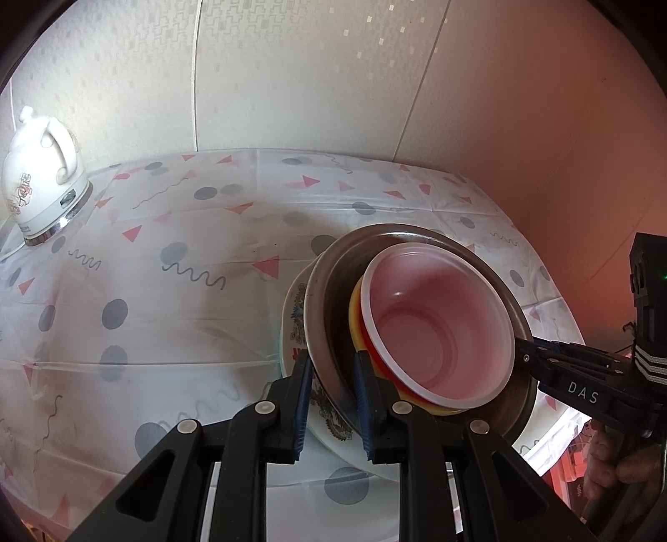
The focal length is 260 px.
Question: Could you estimate how far the spot at pixel (119, 228) is from the camera? Measure in meters.
Answer: It's about 0.218 metres away.

Question: Is it the spot at pixel (405, 155) or the spot at pixel (236, 184) that's closer to the camera?
Answer: The closer one is the spot at pixel (236, 184).

Question: Could you tell me how far apart the spot at pixel (292, 438) and the spot at pixel (460, 334) really are? Measure in meters.
Answer: They're about 0.149 metres apart.

Question: what depth is the spot at pixel (460, 334) at
Measure in meters.
Answer: The depth is 0.171 metres.

Question: Answer this for the image: the spot at pixel (292, 438) closer to the camera than the spot at pixel (277, 125)?
Answer: yes

Question: Find the distance between the spot at pixel (545, 240) and the camera. Measure in meters.
Answer: 0.748 metres from the camera.

